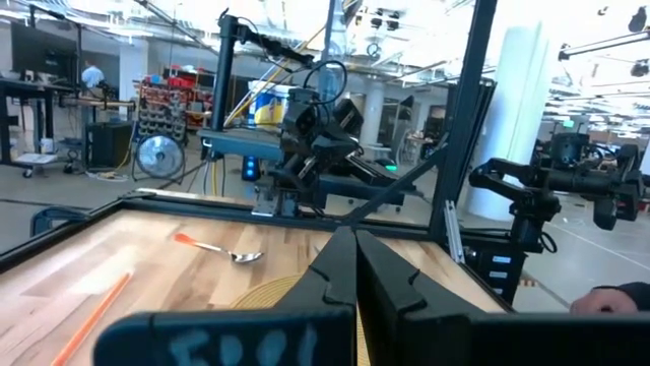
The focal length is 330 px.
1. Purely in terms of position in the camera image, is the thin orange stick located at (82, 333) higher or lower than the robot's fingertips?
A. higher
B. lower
B
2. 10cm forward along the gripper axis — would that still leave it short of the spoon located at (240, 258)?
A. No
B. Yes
B
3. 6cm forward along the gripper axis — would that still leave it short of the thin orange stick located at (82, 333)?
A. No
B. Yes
B
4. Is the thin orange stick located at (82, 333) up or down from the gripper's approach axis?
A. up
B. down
B
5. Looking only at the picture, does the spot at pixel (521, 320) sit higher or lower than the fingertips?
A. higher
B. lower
B
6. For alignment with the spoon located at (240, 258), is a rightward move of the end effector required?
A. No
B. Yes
A
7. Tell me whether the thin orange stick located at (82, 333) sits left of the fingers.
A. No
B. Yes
B
